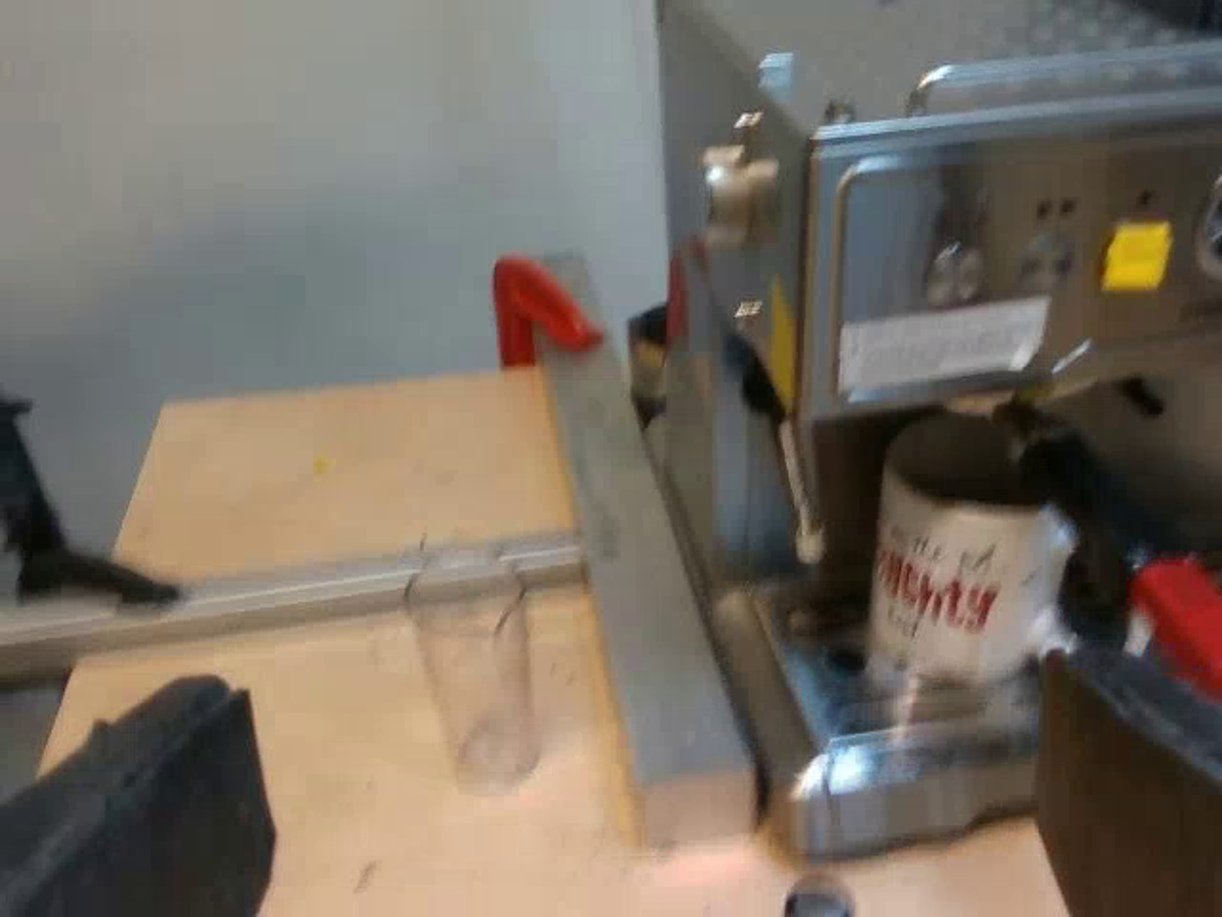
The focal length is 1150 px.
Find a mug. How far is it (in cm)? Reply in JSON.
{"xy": [946, 574], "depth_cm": 48.2}
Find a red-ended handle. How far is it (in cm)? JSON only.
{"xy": [1175, 614], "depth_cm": 34.8}
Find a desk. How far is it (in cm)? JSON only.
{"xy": [289, 478], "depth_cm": 75.1}
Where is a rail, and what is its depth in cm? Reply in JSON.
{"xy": [289, 593], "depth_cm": 63.5}
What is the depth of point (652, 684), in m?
0.523
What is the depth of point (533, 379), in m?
0.843
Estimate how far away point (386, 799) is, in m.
0.540
